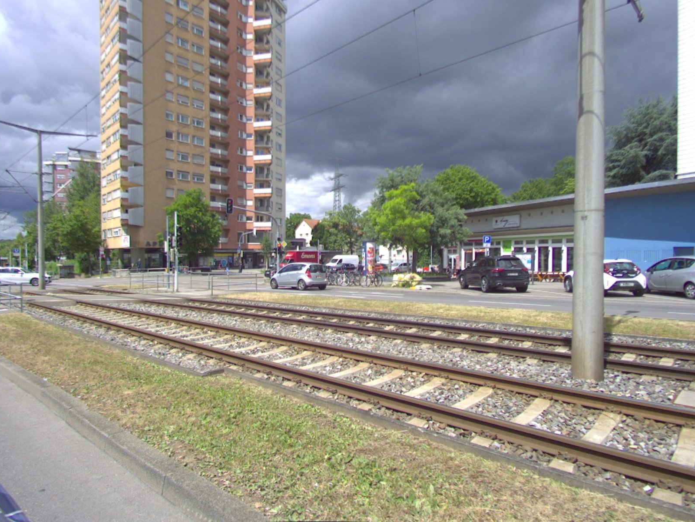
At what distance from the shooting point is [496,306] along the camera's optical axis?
1457 cm

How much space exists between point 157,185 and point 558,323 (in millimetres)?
61180

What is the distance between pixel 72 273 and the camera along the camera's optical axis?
74.1 m

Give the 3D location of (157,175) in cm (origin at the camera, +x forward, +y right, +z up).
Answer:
(6070, -2733, 1191)

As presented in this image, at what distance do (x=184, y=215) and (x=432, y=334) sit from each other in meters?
47.5

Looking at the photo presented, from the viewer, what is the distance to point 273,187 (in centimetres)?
7924

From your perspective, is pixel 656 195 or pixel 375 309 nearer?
pixel 375 309

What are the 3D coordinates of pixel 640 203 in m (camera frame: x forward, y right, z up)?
(27.30, 17.66, 3.38)

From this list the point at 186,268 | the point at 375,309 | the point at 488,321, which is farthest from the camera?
the point at 186,268

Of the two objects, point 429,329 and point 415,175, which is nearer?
point 429,329

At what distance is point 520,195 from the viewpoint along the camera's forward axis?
71.9 meters

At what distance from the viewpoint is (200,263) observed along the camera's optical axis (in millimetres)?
58329

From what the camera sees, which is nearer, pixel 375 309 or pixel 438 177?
pixel 375 309

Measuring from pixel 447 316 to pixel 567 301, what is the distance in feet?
27.6

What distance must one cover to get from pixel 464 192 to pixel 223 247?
37635 millimetres

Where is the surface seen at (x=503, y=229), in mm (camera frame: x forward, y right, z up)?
(37902, 13289, 2623)

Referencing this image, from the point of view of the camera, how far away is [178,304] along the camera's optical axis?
17917 millimetres

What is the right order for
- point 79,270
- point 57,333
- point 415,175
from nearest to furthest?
point 57,333
point 415,175
point 79,270

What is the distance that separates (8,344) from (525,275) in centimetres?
1942

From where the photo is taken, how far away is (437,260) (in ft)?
172

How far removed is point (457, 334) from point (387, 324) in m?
1.97

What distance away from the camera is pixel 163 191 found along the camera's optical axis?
61342 millimetres

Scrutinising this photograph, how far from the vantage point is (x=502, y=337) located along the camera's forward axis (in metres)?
9.13
